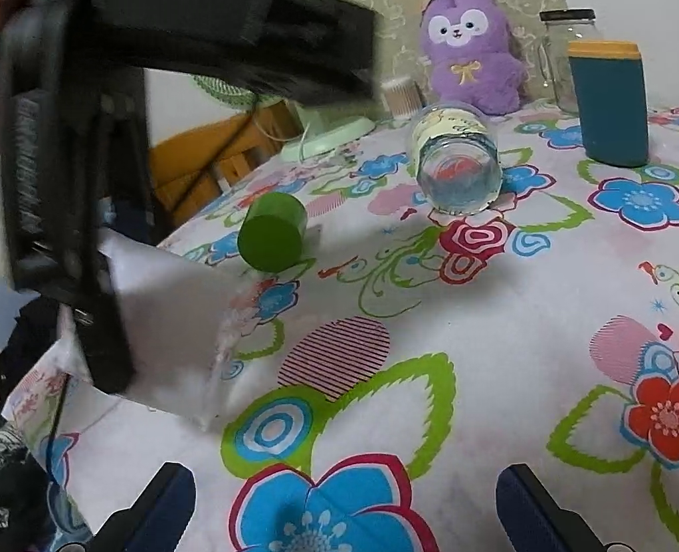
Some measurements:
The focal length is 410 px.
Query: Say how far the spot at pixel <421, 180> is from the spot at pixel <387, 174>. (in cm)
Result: The distance of the spot at pixel <421, 180> from the spot at pixel <387, 174> is about 14.6 centimetres.
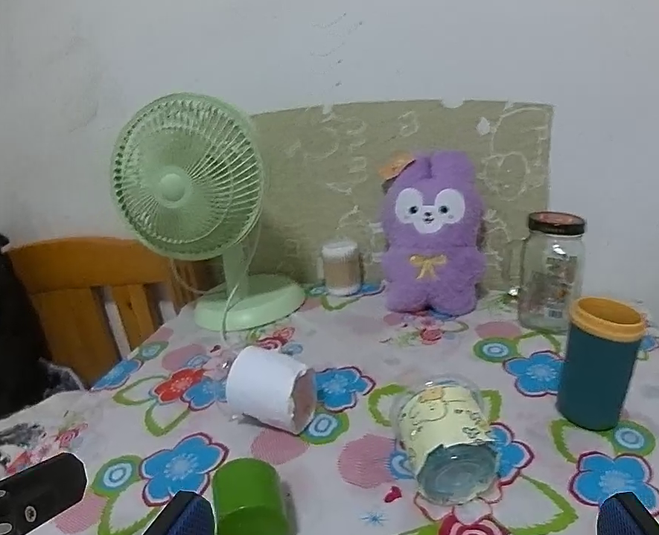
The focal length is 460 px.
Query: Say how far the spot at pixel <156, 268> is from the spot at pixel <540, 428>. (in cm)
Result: The distance of the spot at pixel <156, 268> from the spot at pixel <540, 428> is about 69.6 centimetres.
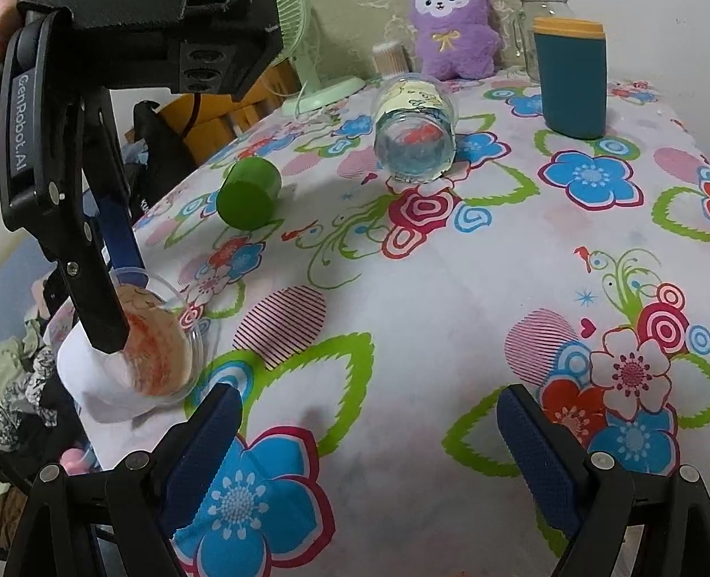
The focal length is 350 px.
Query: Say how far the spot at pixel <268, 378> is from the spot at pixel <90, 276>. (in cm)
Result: The distance of the spot at pixel <268, 378> from the spot at pixel <90, 276> is about 10.2 centimetres.
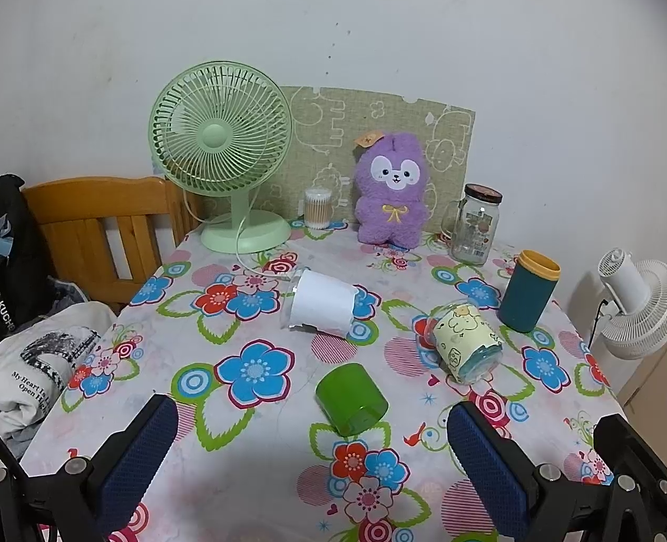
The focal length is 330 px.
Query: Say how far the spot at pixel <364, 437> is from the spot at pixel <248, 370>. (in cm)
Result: The distance of the spot at pixel <364, 437> from the spot at pixel <248, 370> is about 14.3 centimetres.
